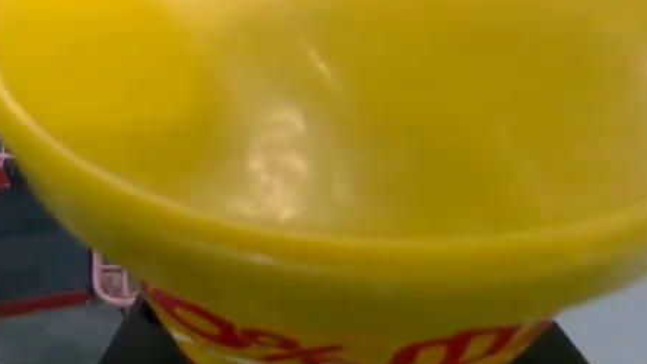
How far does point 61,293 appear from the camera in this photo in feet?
2.841

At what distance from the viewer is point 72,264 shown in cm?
88.8

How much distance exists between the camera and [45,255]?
2.900 ft

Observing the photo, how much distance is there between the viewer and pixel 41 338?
884 mm

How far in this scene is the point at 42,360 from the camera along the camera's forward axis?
34.37 inches

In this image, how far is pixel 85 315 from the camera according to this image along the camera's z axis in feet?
3.013

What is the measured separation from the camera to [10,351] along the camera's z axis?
33.94 inches

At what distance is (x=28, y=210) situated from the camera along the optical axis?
919 mm
